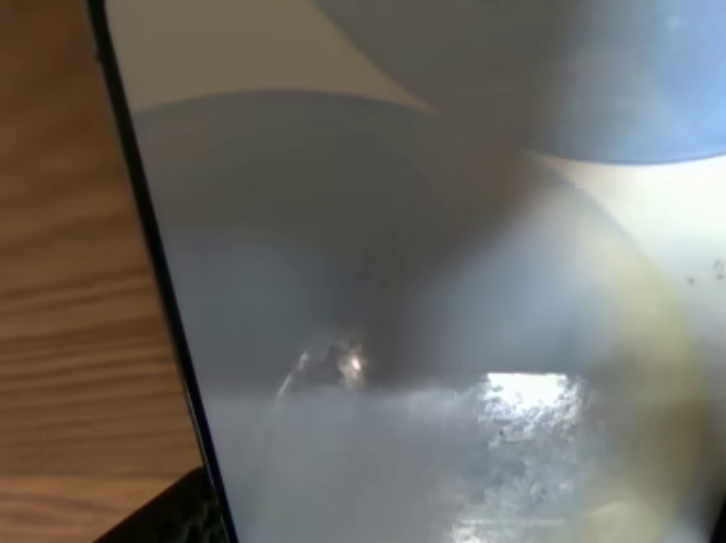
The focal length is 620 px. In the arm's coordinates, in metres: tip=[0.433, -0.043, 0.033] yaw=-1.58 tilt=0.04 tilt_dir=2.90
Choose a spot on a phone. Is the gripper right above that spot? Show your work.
Phone: pixel (489, 153)
Spot straight below the gripper: (450, 504)
Error right in the image ~ 0.004 m
Error up in the image ~ 0.057 m
Image right, in the arm's axes = (cos(yaw), sin(yaw)) = (cos(-1.58), sin(-1.58)) = (-0.009, -1.000)
Image up, in the arm's axes = (-sin(yaw), cos(yaw)) = (1.000, -0.009)
Move = error right * image right + error up * image up = 0.004 * (-0.009, -1.000) + 0.057 * (1.000, -0.009) = (0.057, -0.005) m
New position = tip + move = (0.433, -0.043) + (0.057, -0.005) = (0.490, -0.048) m
Length of the move = sqrt(0.057**2 + (-0.005)**2) = 0.057 m
Lined up (within 0.02 m)? 0.057 >= 0.02, so no
